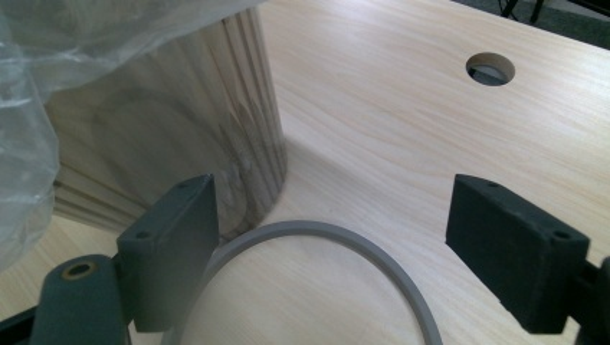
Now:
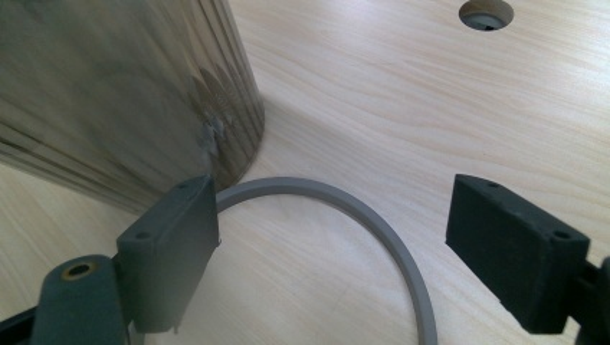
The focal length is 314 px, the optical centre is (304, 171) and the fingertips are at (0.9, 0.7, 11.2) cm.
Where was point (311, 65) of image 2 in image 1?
[330, 108]
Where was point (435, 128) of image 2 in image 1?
[444, 178]
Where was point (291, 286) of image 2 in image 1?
[314, 324]
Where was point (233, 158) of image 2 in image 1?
[259, 198]
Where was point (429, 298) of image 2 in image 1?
[440, 340]
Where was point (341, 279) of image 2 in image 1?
[360, 319]
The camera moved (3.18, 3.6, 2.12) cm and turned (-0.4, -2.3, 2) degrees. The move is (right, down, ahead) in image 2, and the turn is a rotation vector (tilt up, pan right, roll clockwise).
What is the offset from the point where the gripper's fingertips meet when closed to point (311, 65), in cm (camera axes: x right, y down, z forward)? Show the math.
In image 1: (330, 108)
Lens distortion: small
Corrected for the turn = (330, 108) rotated by (0.4, 2.3, -2) degrees = (341, 104)
Parallax in y = 104 − 65 = 39 px
Pixels from centre = 104 − 171 = -67 px
Depth = (focal length × move down − pixels from centre × move ahead) ÷ parallax = (314 × 3.6 − (-67) × 2.12) ÷ 39 = (1130.4 − (-142.04)) ÷ 39 = 1272.44 ÷ 39 = 32.6 cm
Right of the camera = (x − centre x) × depth ÷ focal length = (311 − 304) × 32.6 ÷ 314 = 0.7 cm
Down from the camera = (y − centre y) × depth ÷ focal length = (65 − 171) × 32.6 ÷ 314 = -11.0 cm
From the fingertips = (right, down, depth) − fingertips = (0.7, -11.0, 32.6) − (0.9, 0.7, 11.2) = (-0.2, -11.7, 21.4) cm
Would closing now pinch that exact spot? no
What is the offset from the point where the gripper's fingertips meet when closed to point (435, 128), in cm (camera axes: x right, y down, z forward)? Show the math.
In image 1: (444, 178)
Lens distortion: small
Corrected for the turn = (444, 178) rotated by (0.4, 2.3, -2) degrees = (460, 171)
Parallax in y = 171 − 128 = 43 px
Pixels from centre = 171 − 171 = 0 px
Depth = (focal length × move down − pixels from centre × move ahead) ÷ parallax = (314 × 3.6 − 0 × 2.12) ÷ 43 = (1130.4 − 0) ÷ 43 = 1130.4 ÷ 43 = 26.3 cm
Right of the camera = (x − centre x) × depth ÷ focal length = (435 − 304) × 26.3 ÷ 314 = 11.0 cm
Down from the camera = (y − centre y) × depth ÷ focal length = (128 − 171) × 26.3 ÷ 314 = -3.6 cm
From the fingertips = (right, down, depth) − fingertips = (11.0, -3.6, 26.3) − (0.9, 0.7, 11.2) = (10.1, -4.3, 15.1) cm
Would closing now pinch that exact spot? no
